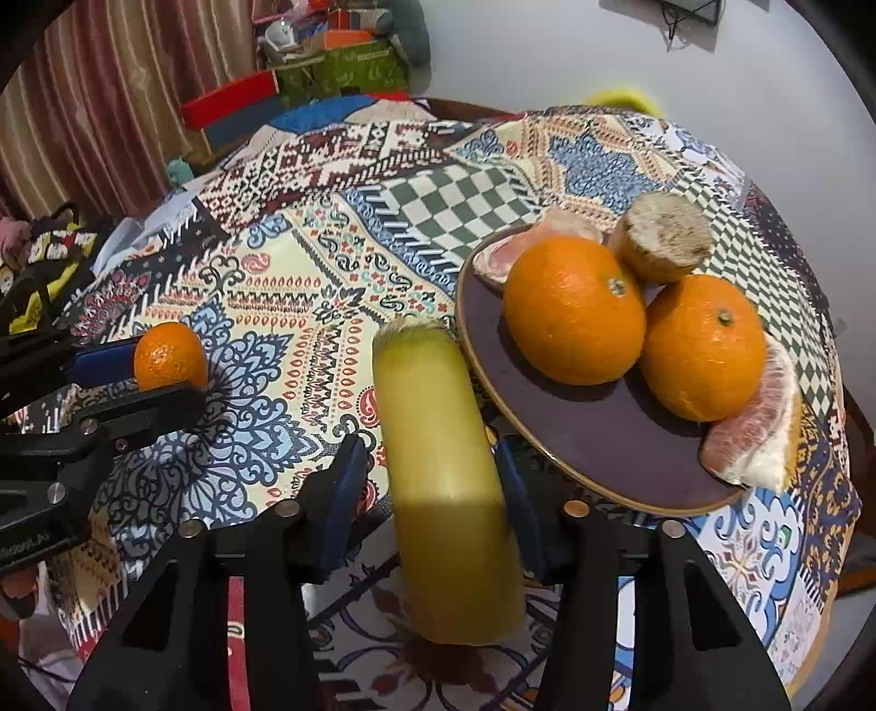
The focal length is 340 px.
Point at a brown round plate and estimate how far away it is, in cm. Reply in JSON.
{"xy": [612, 438], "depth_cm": 12.3}
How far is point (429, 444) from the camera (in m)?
0.099
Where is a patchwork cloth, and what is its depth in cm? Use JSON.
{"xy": [345, 228], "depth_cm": 17.7}
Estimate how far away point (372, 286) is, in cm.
16.9
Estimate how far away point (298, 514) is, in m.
0.072
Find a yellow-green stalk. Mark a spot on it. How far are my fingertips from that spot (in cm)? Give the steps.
Where the fingertips would meet: pixel (430, 456), depth ≈ 12.9 cm
Yellow-green stalk: pixel (457, 546), depth ≈ 8.3 cm
Ahead = object depth - fingertip depth = 8.3 - 12.9 = -4.6 cm
Right of the fingertips ≈ 0.7 cm
Down from the fingertips ≈ 1.4 cm
Total distance = √(ahead² + right² + down²) = √((-4.6)² + 0.7² + 1.4²) = 4.9 cm
